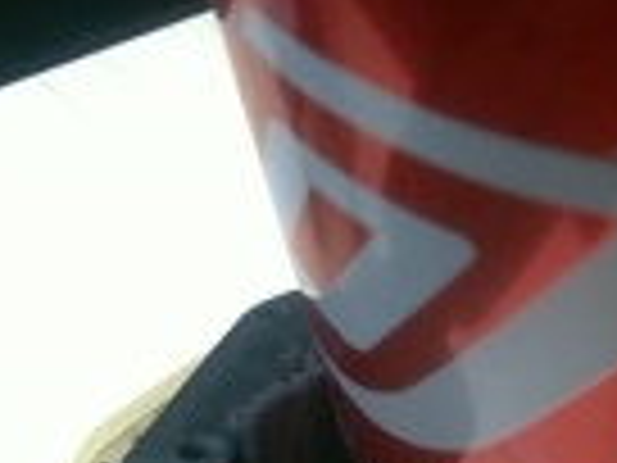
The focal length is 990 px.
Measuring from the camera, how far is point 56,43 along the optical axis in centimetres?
78.9

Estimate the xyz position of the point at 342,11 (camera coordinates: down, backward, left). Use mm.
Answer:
(-10, -45, -2)

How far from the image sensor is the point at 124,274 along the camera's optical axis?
0.466 m

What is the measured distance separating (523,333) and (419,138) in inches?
0.51

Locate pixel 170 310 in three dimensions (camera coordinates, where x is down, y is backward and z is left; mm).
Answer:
(34, -446, 56)

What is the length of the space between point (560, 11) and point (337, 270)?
2.5 cm

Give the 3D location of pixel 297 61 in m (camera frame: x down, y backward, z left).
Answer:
(-0.008, -0.050, 0.000)

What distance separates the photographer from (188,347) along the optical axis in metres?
0.429

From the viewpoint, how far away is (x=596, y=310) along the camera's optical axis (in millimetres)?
49

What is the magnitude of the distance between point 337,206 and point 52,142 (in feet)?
1.654

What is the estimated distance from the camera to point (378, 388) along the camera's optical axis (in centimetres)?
6.6

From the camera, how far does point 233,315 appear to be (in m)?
0.440

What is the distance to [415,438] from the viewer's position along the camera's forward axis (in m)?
0.066

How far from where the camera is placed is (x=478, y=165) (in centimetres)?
4.6

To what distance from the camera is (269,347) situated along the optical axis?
88 mm

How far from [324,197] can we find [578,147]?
0.056 ft
